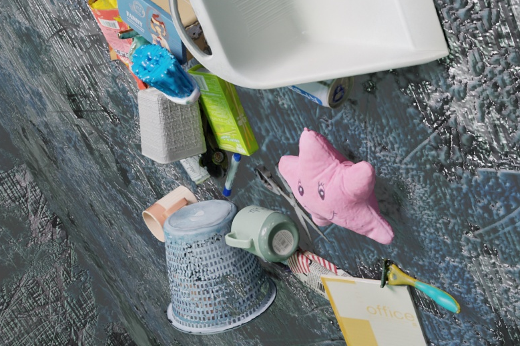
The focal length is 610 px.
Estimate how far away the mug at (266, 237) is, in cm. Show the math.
Edges: (233, 220), (298, 247)
True size ~ 12.0 cm
Size in pixels = sqrt((298 - 233)**2 + (247 - 220)**2) = 70 px
Distance from the camera = focal length * true size / size in pixels = 610 * 12.0 / 70 = 104.6 cm
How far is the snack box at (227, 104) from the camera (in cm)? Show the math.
Edges: (205, 67), (240, 154)
True size ~ 15.5 cm
Size in pixels = sqrt((240 - 205)**2 + (154 - 67)**2) = 94 px
Distance from the camera = focal length * true size / size in pixels = 610 * 15.5 / 94 = 100.6 cm
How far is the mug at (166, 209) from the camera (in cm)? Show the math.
Edges: (186, 187), (150, 232)
True size ~ 12.6 cm
Size in pixels = sqrt((186 - 150)**2 + (232 - 187)**2) = 58 px
Distance from the camera = focal length * true size / size in pixels = 610 * 12.6 / 58 = 132.5 cm
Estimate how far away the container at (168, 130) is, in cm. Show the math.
Edges: (159, 90), (159, 163)
True size ~ 12.3 cm
Size in pixels = 163 - 90 = 73 px
Distance from the camera = focal length * true size / size in pixels = 610 * 12.3 / 73 = 102.8 cm
